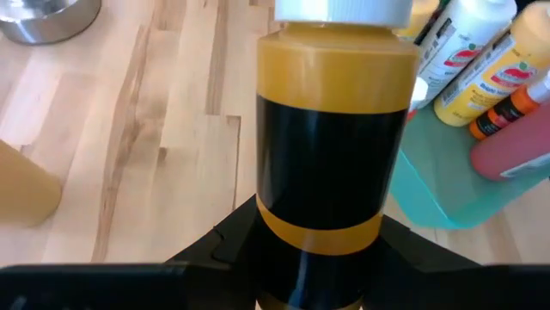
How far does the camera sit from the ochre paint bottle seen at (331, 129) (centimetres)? The ochre paint bottle seen at (331, 129) sits about 5.4 centimetres away.
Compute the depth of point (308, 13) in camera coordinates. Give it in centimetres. 5.0 centimetres, roughly.
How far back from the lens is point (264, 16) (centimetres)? It's about 39.1 centimetres away.
